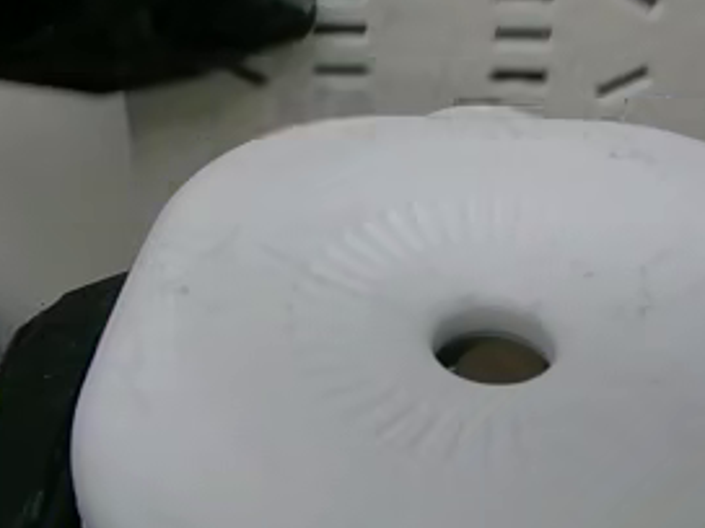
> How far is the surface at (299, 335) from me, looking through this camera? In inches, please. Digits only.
2.7
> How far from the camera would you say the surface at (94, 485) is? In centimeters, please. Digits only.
6.3
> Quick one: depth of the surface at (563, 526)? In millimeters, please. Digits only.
60
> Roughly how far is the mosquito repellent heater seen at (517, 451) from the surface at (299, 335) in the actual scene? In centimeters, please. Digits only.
1.6
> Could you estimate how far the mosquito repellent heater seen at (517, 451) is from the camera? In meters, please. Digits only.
0.063
